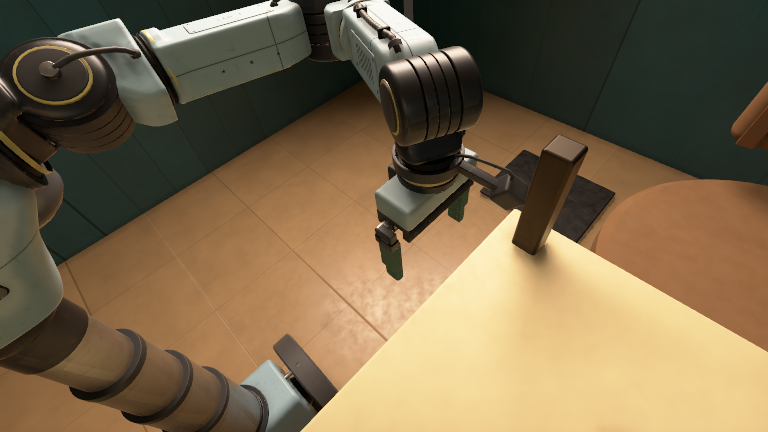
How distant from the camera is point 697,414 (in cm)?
60.5

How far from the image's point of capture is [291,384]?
1201 millimetres

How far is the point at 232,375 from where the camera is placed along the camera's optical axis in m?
1.52

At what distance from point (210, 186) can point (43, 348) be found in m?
1.91

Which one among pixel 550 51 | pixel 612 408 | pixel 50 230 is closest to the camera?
pixel 612 408

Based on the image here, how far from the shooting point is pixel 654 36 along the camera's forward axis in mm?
1726

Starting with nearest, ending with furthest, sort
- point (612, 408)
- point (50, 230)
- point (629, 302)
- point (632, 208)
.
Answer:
point (612, 408), point (629, 302), point (632, 208), point (50, 230)

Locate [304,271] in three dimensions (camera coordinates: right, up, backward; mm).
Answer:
(-398, -278, -1810)

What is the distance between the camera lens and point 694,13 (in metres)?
1.58

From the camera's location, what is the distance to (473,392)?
0.66 metres

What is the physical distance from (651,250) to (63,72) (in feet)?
4.71

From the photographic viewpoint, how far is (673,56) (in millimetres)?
1720

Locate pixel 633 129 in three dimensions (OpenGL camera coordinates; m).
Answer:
(1.415, 0.491, -2.051)

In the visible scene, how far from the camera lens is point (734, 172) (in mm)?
1826

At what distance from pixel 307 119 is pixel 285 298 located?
1.40m

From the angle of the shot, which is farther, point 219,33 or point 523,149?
point 523,149

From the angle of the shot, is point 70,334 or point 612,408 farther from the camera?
point 612,408

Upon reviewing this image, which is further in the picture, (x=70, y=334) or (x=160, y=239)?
(x=160, y=239)

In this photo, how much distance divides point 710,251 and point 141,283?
238.4 centimetres

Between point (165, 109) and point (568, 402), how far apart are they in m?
0.76

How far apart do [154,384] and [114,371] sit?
0.09 metres

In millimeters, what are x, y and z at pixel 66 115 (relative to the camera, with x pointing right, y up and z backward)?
(-313, 99, -356)

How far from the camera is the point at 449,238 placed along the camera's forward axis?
6.099 feet
